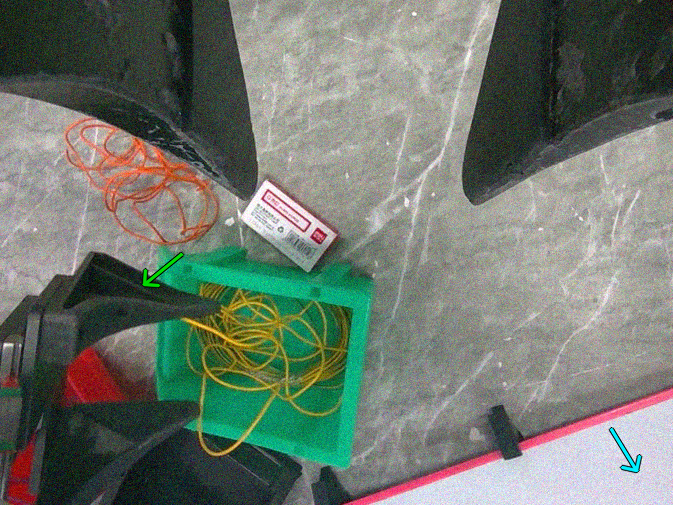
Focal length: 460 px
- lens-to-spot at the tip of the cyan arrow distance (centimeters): 28.6
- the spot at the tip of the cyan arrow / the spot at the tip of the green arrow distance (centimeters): 32.9
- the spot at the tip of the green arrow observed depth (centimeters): 26.6
